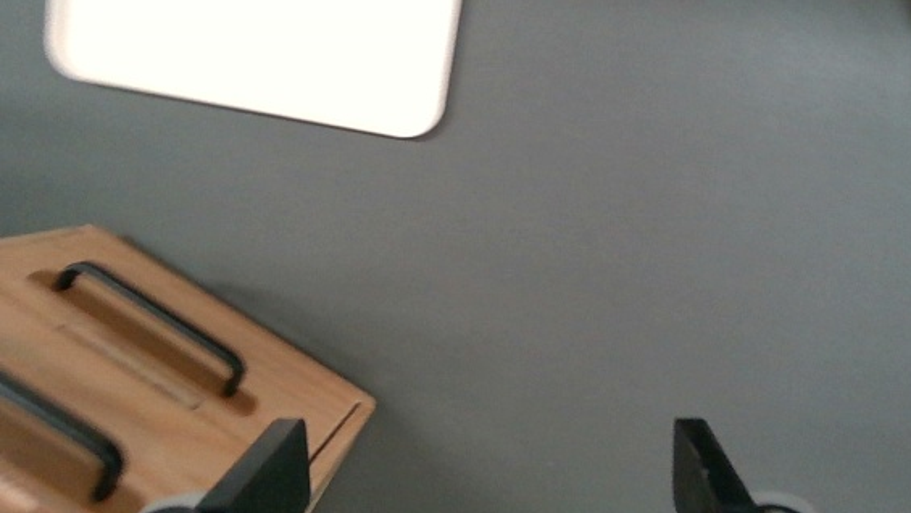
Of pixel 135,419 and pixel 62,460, pixel 135,419 is lower.
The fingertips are 45 centimeters off the work surface.
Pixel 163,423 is 19 centimeters above the work surface.
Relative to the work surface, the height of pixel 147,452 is 22 centimeters.
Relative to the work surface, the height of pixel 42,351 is 19 centimeters.
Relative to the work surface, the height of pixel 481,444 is 0 centimeters.
